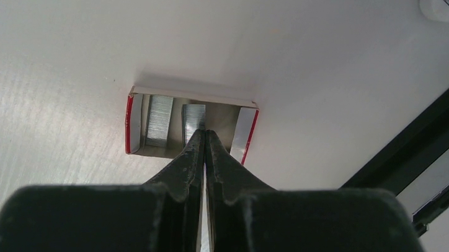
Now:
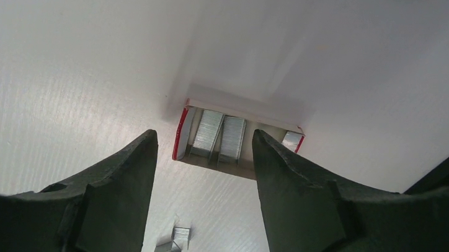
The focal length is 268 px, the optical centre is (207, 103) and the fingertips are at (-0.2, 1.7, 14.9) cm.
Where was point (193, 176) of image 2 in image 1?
[146, 167]
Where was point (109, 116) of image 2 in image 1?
[50, 103]
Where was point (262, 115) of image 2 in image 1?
[213, 94]
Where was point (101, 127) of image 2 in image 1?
[40, 115]
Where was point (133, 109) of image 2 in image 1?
[77, 95]
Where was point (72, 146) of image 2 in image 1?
[6, 138]
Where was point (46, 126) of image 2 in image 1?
out of view
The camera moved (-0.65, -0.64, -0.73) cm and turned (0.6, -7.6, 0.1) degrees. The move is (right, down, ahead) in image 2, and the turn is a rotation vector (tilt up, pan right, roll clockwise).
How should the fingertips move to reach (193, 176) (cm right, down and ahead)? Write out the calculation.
Same point in image 1: (146, 167)
Lens distortion: small, but the shift is too small to rely on once the turn is undone
Estimated depth ≈ 17.5 cm
Right of the camera = (x − centre x) × depth ÷ focal length = (193 − 207) × 17.5 ÷ 268 = -0.9 cm
Down from the camera = (y − centre y) × depth ÷ focal length = (176 − 103) × 17.5 ÷ 268 = 4.8 cm
Offset = (right, down, depth) − fingertips = (-0.9, 4.8, 17.5) − (-0.2, 1.7, 14.9) = (-0.7, 3.1, 2.6) cm
Between the fingers? no
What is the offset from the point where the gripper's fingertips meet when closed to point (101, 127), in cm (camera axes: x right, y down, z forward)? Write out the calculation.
Same point in image 1: (40, 115)
Lens distortion: small
Corrected for the turn = (40, 115) rotated by (-0.6, 7.6, -0.1) degrees = (86, 117)
Parallax in x = 86 − 101 = -15 px
Pixels from centre = 86 − 207 = -121 px
Depth = (focal length × move right − pixels from centre × move ahead) ÷ parallax = (268 × (-0.65) − (-121) × (-0.73)) ÷ (-15) = (-174.2 − 88.33) ÷ (-15) = -262.53 ÷ (-15) = 17.5 cm
Right of the camera = (x − centre x) × depth ÷ focal length = (101 − 207) × 17.5 ÷ 268 = -6.9 cm
Down from the camera = (y − centre y) × depth ÷ focal length = (127 − 103) × 17.5 ÷ 268 = 1.6 cm
Offset = (right, down, depth) − fingertips = (-6.9, 1.6, 17.5) − (-0.2, 1.7, 14.9) = (-6.7, -0.1, 2.6) cm
Between the fingers? no
